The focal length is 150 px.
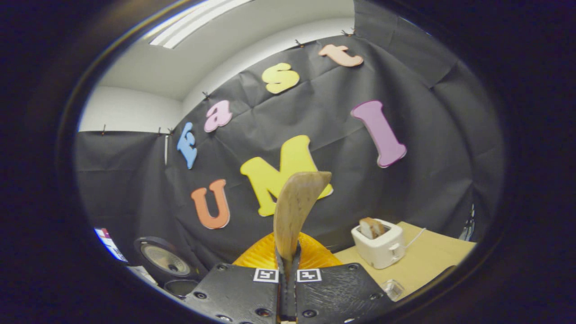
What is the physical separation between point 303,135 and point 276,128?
0.453 feet

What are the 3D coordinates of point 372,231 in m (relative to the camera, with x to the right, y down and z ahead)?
(0.304, 0.220, 0.415)

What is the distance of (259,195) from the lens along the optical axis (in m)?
0.677

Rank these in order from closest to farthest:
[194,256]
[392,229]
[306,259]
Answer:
[306,259], [392,229], [194,256]

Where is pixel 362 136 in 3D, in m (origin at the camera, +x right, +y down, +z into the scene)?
(0.313, -0.178, 0.521)

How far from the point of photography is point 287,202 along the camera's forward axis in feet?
0.296

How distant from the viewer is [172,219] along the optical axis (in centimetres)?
83.6

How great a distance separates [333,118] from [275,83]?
1.374ft

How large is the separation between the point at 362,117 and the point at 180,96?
269.2 centimetres

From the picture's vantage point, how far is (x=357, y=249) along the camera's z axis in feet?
1.808

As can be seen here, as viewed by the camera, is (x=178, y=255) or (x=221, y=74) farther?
(x=221, y=74)

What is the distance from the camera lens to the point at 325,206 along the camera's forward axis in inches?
22.61

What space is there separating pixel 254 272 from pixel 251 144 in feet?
2.284

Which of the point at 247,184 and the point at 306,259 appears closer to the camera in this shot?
the point at 306,259

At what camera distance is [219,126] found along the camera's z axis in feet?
2.622

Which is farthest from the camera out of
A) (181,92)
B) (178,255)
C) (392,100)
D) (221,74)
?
(181,92)

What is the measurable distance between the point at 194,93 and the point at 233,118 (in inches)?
67.38

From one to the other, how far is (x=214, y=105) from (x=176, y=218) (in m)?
0.986

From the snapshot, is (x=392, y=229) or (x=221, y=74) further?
(x=221, y=74)

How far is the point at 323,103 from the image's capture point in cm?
59.1

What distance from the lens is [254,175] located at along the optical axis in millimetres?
690

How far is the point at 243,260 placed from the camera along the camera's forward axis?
0.277ft

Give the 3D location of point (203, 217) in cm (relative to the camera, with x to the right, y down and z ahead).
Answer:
(-51.5, 30.4, 79.8)
